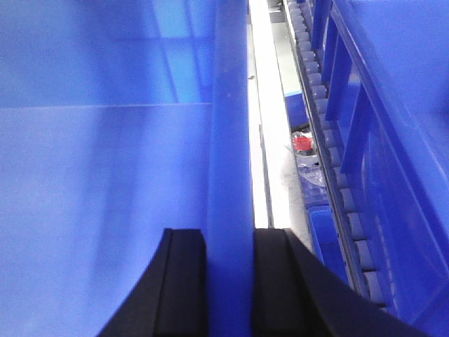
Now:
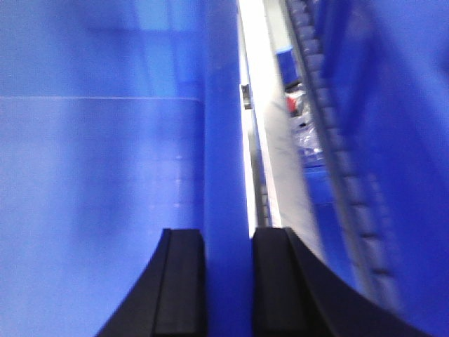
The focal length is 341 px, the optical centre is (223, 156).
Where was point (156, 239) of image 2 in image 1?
hidden
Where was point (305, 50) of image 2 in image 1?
[314, 94]
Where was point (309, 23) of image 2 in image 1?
[317, 71]
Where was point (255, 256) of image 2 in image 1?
on the gripper
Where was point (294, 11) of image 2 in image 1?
[304, 59]
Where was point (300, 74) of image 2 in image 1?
[309, 115]
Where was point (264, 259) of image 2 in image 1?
on the gripper
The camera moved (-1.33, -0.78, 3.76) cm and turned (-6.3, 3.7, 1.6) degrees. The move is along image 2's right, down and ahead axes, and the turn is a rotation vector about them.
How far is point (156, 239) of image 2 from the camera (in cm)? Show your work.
In image 1: hidden, so can't triangulate
Estimated depth ~ 27.6 cm
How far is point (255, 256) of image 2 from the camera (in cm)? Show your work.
In image 1: it moves with the camera, so can't triangulate
Estimated depth ~ 9.5 cm
